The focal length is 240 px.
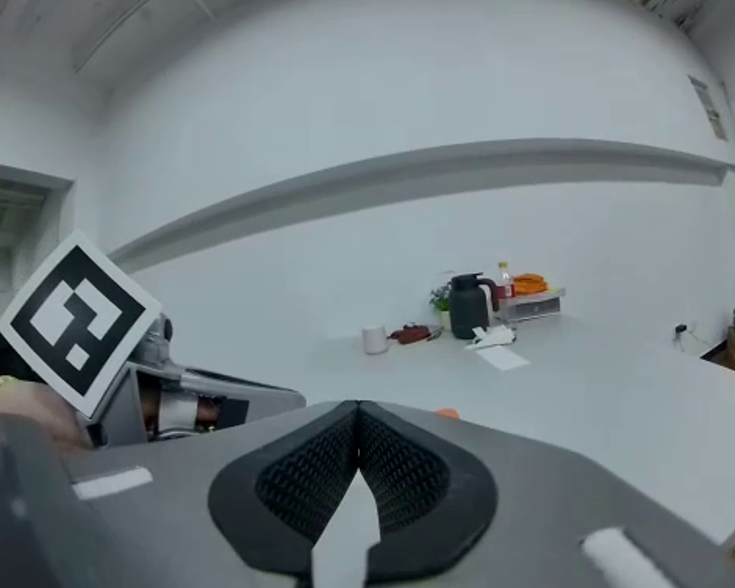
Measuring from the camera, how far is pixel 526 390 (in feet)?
1.31

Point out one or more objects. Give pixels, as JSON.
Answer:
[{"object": "carrot", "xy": [446, 413]}]

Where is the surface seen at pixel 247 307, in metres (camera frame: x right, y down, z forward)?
(-0.596, 0.072, 1.103)

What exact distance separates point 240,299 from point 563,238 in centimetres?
158.3

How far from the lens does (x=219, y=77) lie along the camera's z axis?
865 millimetres

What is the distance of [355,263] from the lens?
101.9cm

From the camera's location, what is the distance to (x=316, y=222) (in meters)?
1.02

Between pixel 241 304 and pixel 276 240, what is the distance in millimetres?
374

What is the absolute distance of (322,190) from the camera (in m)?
1.00

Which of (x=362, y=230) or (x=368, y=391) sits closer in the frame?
(x=368, y=391)

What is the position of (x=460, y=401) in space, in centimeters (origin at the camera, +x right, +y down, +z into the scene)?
(18.0, 20.9, 42.7)

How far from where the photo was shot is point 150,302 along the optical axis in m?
0.09

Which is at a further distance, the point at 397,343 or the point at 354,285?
the point at 354,285

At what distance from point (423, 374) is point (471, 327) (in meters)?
0.28

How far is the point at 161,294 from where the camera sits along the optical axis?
1179 mm

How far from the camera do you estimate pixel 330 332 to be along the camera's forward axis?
1.07 meters

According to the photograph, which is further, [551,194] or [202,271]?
[202,271]

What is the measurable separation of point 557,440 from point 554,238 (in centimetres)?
97.7
